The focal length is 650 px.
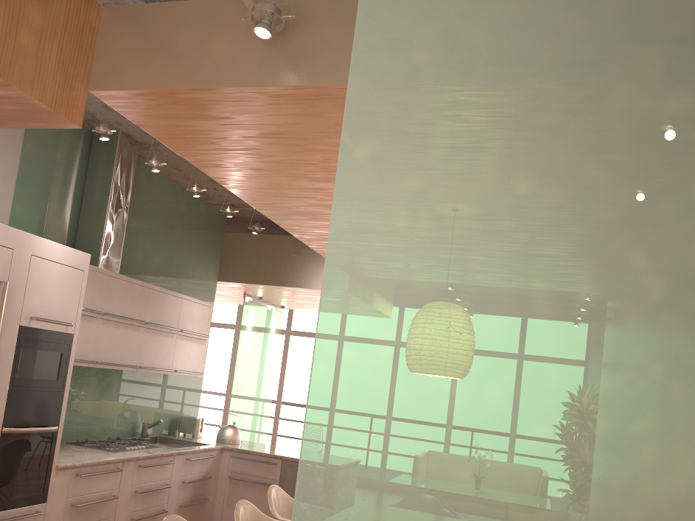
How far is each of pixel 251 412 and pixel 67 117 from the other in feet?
20.5

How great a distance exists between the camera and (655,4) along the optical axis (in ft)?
4.14

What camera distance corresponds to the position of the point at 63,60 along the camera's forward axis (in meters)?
2.82

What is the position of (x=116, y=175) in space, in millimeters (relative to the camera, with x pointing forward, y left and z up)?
(5158, 1813, 668)

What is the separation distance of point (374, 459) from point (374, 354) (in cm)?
20

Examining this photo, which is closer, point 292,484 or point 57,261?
point 57,261

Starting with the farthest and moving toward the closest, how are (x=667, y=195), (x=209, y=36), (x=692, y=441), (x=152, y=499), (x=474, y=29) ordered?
(x=152, y=499)
(x=209, y=36)
(x=474, y=29)
(x=667, y=195)
(x=692, y=441)

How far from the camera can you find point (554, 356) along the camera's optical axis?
117cm

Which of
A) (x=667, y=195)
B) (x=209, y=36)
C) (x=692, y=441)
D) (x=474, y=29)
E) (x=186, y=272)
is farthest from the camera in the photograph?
(x=186, y=272)

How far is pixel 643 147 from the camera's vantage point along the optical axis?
1211 mm

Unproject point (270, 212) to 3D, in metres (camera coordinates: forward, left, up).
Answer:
(4.71, 0.55, 0.34)

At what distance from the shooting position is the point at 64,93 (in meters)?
2.82

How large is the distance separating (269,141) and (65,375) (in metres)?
2.08

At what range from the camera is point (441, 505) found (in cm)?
117

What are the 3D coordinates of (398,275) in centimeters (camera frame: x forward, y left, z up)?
(129, -10, -3)

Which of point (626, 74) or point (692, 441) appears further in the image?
point (626, 74)

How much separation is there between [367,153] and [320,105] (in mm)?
1533

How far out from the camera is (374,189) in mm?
1340

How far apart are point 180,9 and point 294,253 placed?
440cm

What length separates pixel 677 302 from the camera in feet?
3.73

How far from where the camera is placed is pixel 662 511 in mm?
1068

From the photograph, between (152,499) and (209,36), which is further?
(152,499)

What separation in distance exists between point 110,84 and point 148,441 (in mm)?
4010
